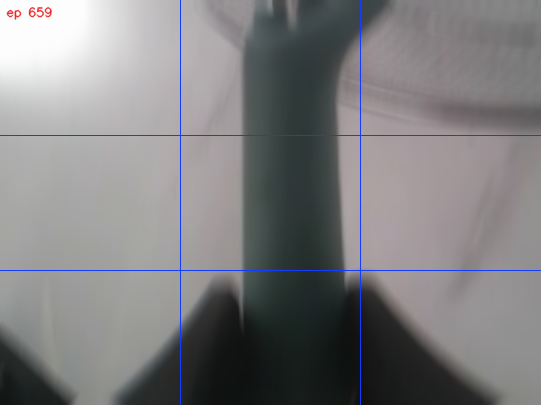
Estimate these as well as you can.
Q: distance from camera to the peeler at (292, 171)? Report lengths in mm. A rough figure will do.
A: About 104 millimetres.
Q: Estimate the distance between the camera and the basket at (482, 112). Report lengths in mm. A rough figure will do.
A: 192 millimetres from the camera.
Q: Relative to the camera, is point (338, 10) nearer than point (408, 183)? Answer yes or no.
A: Yes
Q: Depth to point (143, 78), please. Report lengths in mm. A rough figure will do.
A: Depth: 381 millimetres.
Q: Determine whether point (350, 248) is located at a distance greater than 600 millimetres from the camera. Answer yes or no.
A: No
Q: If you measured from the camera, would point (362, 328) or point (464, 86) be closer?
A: Looks like point (362, 328).
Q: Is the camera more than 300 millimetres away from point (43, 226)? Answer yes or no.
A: Yes
